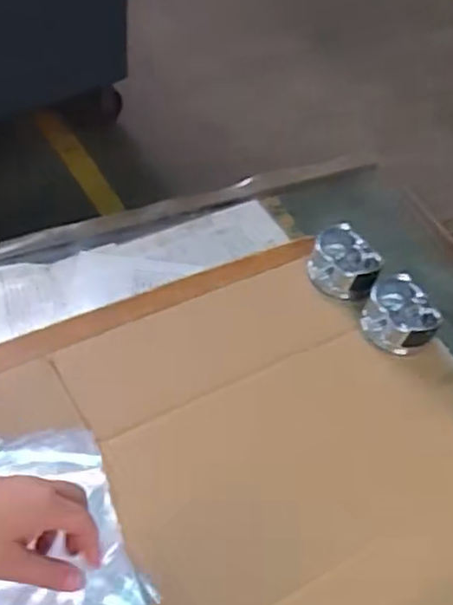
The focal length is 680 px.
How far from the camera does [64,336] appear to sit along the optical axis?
29.11 inches

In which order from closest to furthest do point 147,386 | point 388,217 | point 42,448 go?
point 42,448, point 147,386, point 388,217

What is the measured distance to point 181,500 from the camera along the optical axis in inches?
25.01

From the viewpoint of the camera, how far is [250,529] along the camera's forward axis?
2.069ft

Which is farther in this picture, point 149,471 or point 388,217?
point 388,217

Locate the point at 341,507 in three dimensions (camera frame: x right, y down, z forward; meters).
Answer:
(0.111, 0.197, 0.652)

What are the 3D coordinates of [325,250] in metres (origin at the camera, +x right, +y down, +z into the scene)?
(0.120, -0.062, 0.844)

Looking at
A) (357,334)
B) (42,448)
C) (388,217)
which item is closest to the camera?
(42,448)

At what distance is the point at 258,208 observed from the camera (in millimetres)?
908

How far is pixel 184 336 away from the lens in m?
0.762

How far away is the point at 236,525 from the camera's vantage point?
2.070ft

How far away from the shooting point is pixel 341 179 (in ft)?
3.166

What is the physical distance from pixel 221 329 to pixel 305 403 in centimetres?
12.8

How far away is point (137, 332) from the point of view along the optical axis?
756mm

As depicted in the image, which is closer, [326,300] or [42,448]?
[42,448]

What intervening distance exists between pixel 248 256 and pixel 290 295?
0.257 ft

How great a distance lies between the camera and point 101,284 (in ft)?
2.624

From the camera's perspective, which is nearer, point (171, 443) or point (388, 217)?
point (171, 443)

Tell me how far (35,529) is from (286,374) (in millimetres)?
366

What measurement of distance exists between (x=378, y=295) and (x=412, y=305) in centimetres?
4.2

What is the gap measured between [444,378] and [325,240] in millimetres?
217

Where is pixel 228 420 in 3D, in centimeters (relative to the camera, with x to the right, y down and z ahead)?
(0.2, 12.2, 69.7)

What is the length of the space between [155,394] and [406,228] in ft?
1.337
